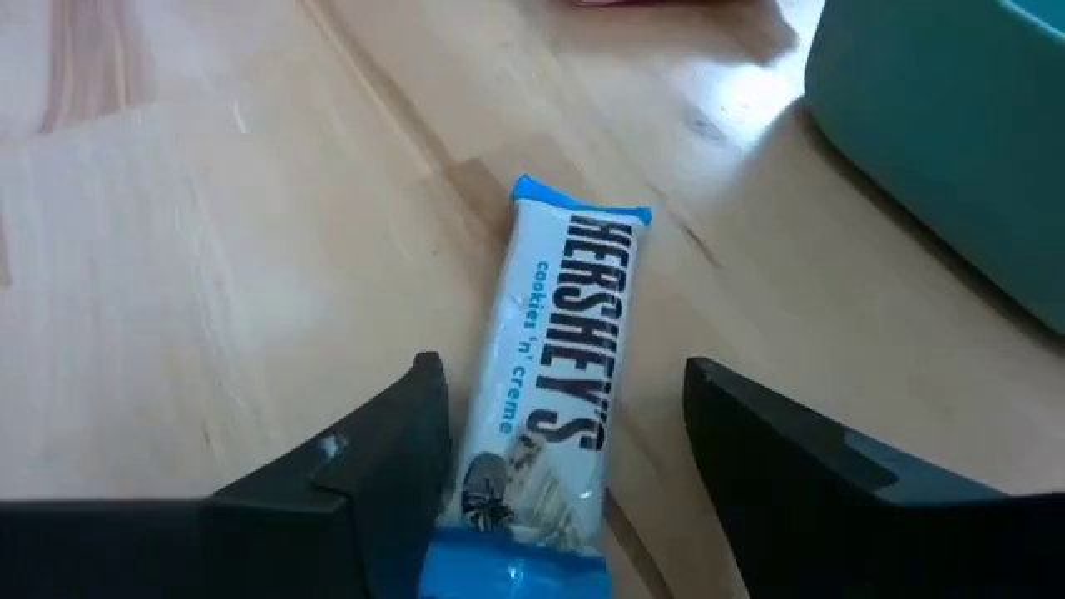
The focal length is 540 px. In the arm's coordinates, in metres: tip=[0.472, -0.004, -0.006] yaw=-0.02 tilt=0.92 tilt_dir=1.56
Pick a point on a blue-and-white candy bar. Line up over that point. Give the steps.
Blue-and-white candy bar: at (558, 375)
Spot straight below the gripper: (582, 386)
Error right in the image ~ -0.005 m
Error up in the image ~ -0.001 m
Image right, in the arm's axes = (cos(yaw), sin(yaw)) = (cos(-0.02), sin(-0.02)) = (1.000, -0.020)
Image up, in the arm's axes = (-sin(yaw), cos(yaw)) = (0.020, 1.000)
Move = error right * image right + error up * image up = -0.005 * (1.000, -0.020) + (-0.001) * (0.020, 1.000) = (-0.005, -0.001) m
New position = tip + move = (0.472, -0.004) + (-0.005, -0.001) = (0.467, -0.005) m
Distance to move = sqrt((-0.005)**2 + (-0.001)**2) = 0.005 m
Lined up before moving (within 0.02 m)? 0.005 < 0.02, so yes
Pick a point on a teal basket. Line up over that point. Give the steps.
Teal basket: at (949, 132)
Spot straight below the gripper: (582, 386)
Error right in the image ~ 0.078 m
Error up in the image ~ 0.047 m
Image right, in the arm's axes = (cos(yaw), sin(yaw)) = (cos(-0.02), sin(-0.02)) = (1.000, -0.020)
Image up, in the arm's axes = (-sin(yaw), cos(yaw)) = (0.020, 1.000)
Move = error right * image right + error up * image up = 0.078 * (1.000, -0.020) + 0.047 * (0.020, 1.000) = (0.079, 0.045) m
New position = tip + move = (0.472, -0.004) + (0.079, 0.045) = (0.551, 0.041) m
Distance to move = sqrt(0.079**2 + 0.045**2) = 0.091 m
Lined up before moving (within 0.02 m)? 0.091 >= 0.02, so no
